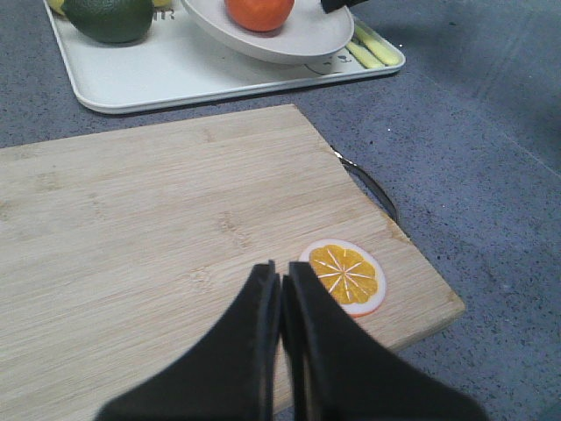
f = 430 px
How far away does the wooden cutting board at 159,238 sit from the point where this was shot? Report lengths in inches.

11.1 inches

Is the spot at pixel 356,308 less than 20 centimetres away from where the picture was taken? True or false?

false

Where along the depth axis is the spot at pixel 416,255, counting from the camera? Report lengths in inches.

11.9 inches

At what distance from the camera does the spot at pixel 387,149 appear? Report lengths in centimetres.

41.4 centimetres

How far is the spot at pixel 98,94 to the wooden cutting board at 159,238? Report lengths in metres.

0.193 metres

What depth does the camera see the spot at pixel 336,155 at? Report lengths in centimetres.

37.0 centimetres

